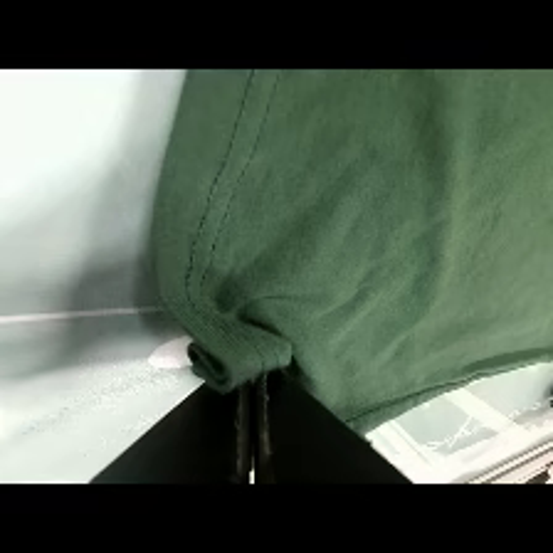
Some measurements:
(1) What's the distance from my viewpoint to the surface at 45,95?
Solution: 4 in.
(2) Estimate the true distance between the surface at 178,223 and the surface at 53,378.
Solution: 2 in.
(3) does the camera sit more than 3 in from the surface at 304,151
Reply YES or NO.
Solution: YES.
